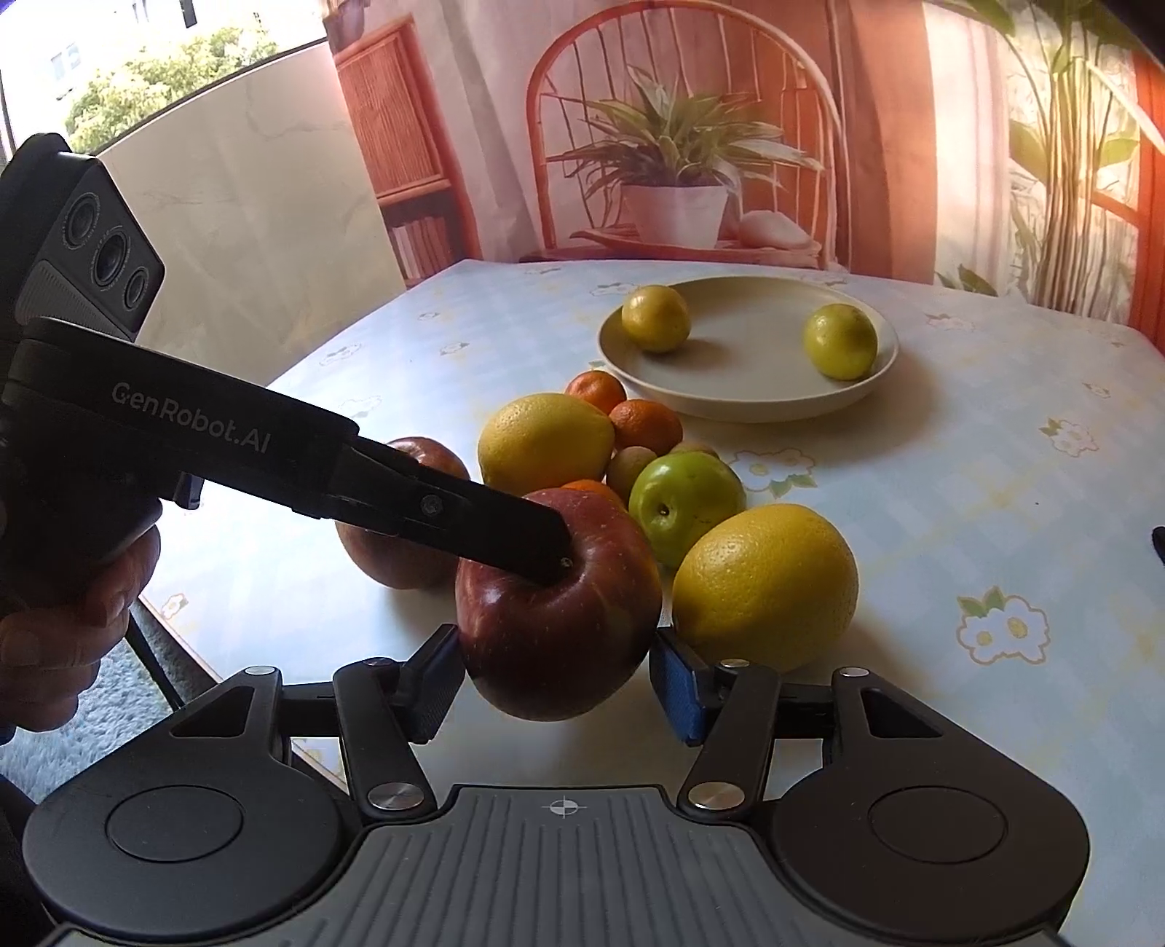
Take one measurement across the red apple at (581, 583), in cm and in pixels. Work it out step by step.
True span: about 5.5 cm
Opposite edges: (476, 686), (638, 528)
Apparent span = sqrt((638 - 476)^2 + (686 - 528)^2) = 226 px
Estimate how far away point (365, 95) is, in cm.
63.3
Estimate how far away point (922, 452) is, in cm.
23.6
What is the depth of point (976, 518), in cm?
19.6
